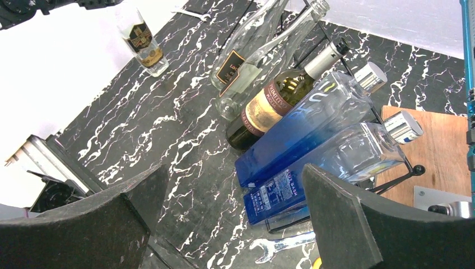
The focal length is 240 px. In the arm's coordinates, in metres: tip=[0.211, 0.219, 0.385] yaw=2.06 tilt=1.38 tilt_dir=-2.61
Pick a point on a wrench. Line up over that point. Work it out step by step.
Wrench: at (273, 246)
Spot straight below the gripper: (274, 236)
Gap right in the image ≈ -0.005 m
Gap up in the image ≈ -0.018 m
Image right, in the arm's axes = (cos(yaw), sin(yaw)) = (cos(2.06), sin(2.06)) = (-0.470, 0.883)
Image up, in the arm's axes = (-sin(yaw), cos(yaw)) = (-0.883, -0.470)
Move = gap right × image right + gap up × image up = -0.005 × (-0.470, 0.883) + (-0.018) × (-0.883, -0.470) = (0.018, 0.004) m
New position = tip + move = (0.211, 0.219) + (0.018, 0.004) = (0.229, 0.223) m
Length of the move = √(0.018² + 0.004²) = 0.018 m
Lined up before the move (within 0.02 m)? 0.018 < 0.02, so yes
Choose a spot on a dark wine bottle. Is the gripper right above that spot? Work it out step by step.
Dark wine bottle: at (287, 88)
Spot straight below the gripper: (274, 236)
Gap right in the image ≈ 0.051 m
Gap up in the image ≈ 0.217 m
Image right, in the arm's axes = (cos(yaw), sin(yaw)) = (cos(2.06), sin(2.06)) = (-0.470, 0.883)
Image up, in the arm's axes = (-sin(yaw), cos(yaw)) = (-0.883, -0.470)
Move = gap right × image right + gap up × image up = 0.051 × (-0.470, 0.883) + 0.217 × (-0.883, -0.470) = (-0.216, -0.057) m
New position = tip + move = (0.211, 0.219) + (-0.216, -0.057) = (-0.005, 0.162) m
Length of the move = √((-0.216)² + (-0.057)²) = 0.223 m
Lined up (within 0.02 m)? 0.223 ≥ 0.02, so no
